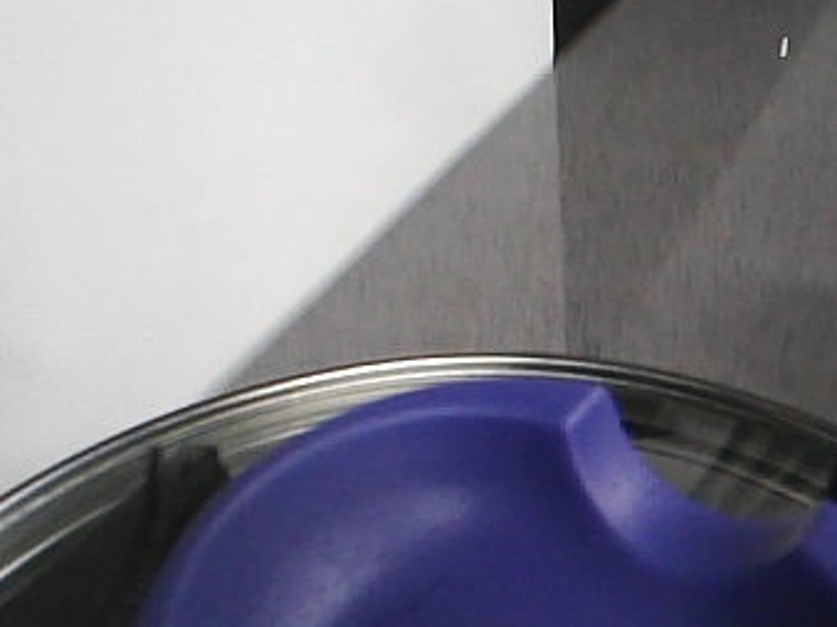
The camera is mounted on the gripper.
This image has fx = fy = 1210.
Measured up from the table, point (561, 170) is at 0.0 centimetres.
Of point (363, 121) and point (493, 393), point (493, 393) is higher.
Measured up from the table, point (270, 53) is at 12.0 centimetres.
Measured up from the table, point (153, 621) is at 24.7 centimetres.
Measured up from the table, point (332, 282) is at 0.0 centimetres.
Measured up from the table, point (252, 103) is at 10.6 centimetres.
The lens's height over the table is 31.6 centimetres.
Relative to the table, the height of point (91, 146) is 12.8 centimetres.
